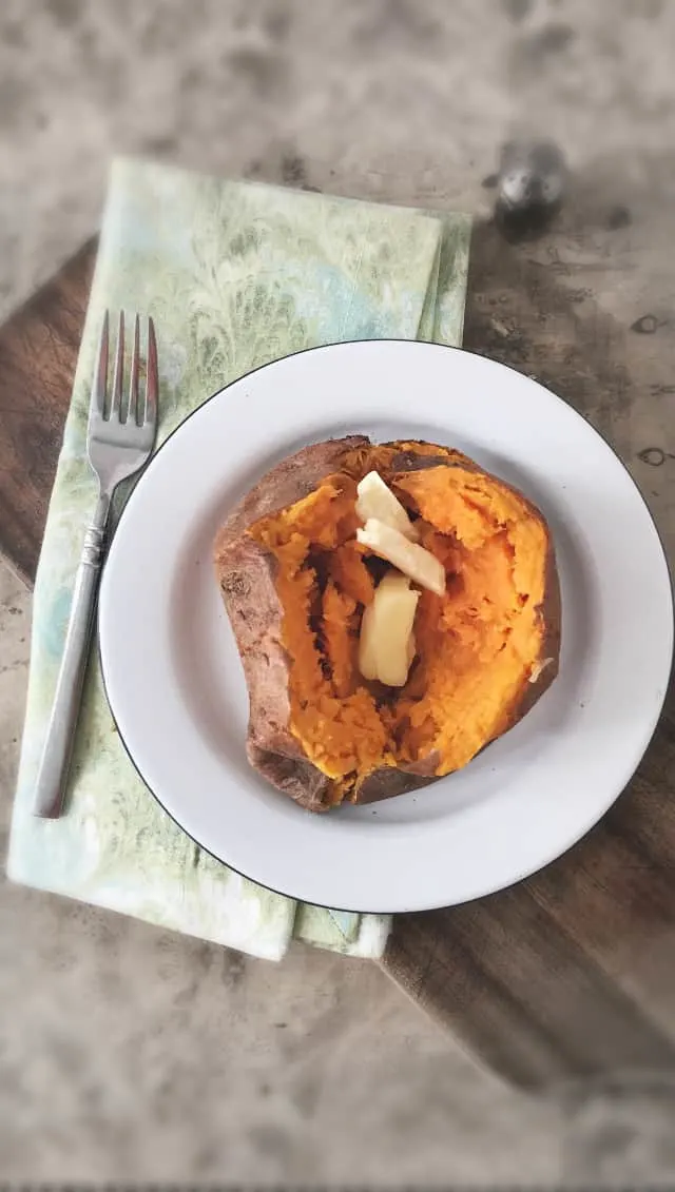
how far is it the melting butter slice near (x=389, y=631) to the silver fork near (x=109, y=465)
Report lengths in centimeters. 13.4
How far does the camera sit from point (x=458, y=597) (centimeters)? 37.6
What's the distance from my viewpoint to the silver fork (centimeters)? 43.0
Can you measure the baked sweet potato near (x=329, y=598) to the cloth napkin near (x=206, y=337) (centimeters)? 13.0
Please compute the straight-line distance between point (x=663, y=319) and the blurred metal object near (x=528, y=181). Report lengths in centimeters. 8.2
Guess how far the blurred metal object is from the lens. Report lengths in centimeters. 47.5
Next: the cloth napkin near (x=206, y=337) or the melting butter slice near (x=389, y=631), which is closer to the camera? melting butter slice
